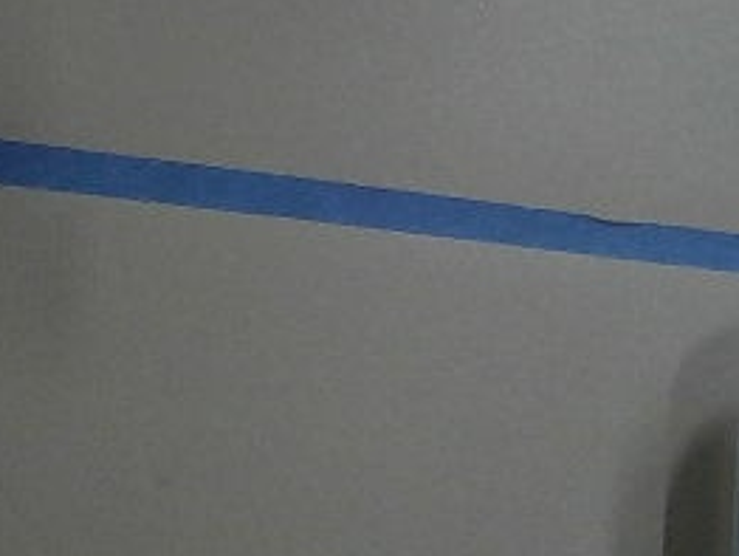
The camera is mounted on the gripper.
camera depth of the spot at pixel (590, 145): 32.5 centimetres
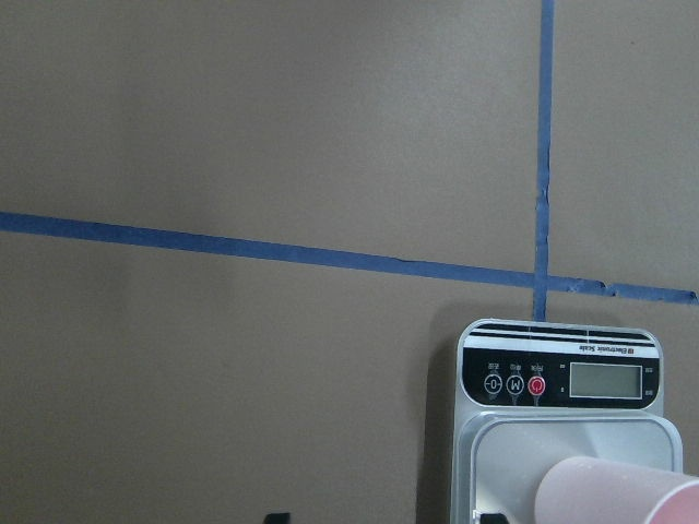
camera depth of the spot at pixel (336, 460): 29.8 centimetres
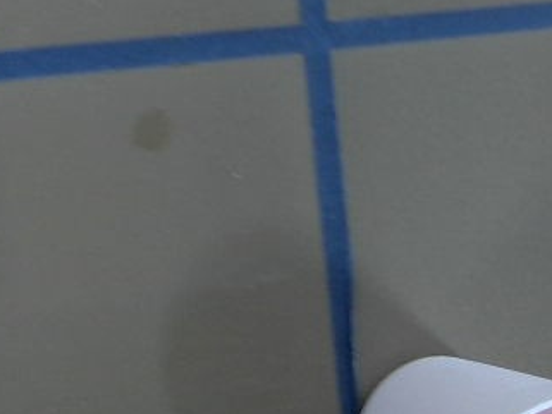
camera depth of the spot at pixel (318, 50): 27.7 centimetres
